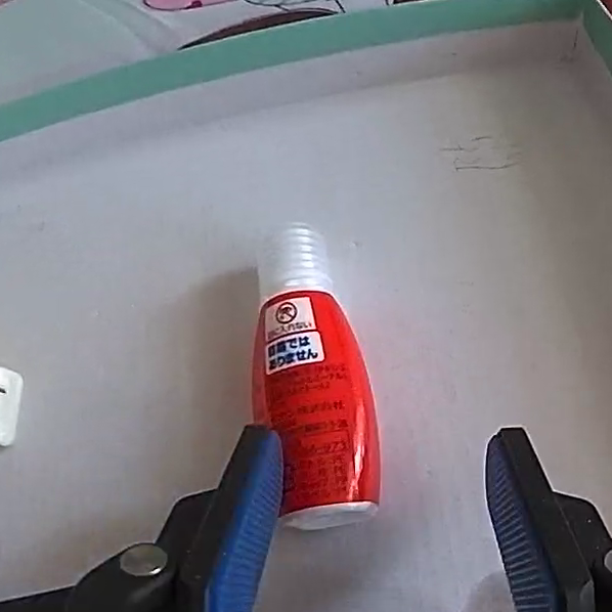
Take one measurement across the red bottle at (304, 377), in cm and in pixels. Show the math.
Physical span ~ 2.6 cm
Edges: (252, 392), (364, 362)
Apparent span = sqrt((364 - 252)**2 + (392 - 362)**2) = 116 px
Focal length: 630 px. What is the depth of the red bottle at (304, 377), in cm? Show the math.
Distance = focal length * physical span / apparent span = 630 * 2.6 / 116 = 14.1 cm
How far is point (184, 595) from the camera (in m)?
0.072
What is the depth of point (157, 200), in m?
0.193
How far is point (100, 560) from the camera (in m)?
0.138
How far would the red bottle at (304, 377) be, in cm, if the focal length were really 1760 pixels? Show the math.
Distance = focal length * physical span / apparent span = 1760 * 2.6 / 116 = 39.4 cm
